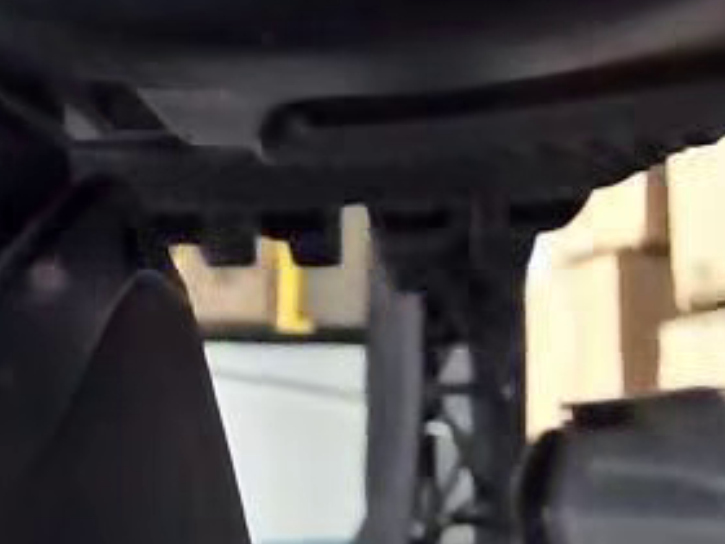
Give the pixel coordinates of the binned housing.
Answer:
(690,532)

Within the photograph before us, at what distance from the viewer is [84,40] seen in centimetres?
6.1

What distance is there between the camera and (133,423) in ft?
0.216

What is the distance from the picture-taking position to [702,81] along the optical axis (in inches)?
2.78

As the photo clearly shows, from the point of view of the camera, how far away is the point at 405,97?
67mm

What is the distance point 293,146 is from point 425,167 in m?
0.014

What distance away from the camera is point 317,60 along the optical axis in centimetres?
6.3

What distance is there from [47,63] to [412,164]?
3.5 cm

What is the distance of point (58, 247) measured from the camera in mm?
63

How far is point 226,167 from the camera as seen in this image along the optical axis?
0.078m

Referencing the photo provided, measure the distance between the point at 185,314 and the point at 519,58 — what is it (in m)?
0.039

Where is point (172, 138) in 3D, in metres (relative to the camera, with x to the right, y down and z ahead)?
(-0.018, -0.012, 0.072)

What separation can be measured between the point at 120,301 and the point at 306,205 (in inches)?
1.01

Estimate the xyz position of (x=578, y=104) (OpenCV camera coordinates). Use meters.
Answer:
(0.018, -0.014, 0.071)

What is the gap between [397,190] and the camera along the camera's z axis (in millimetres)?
83
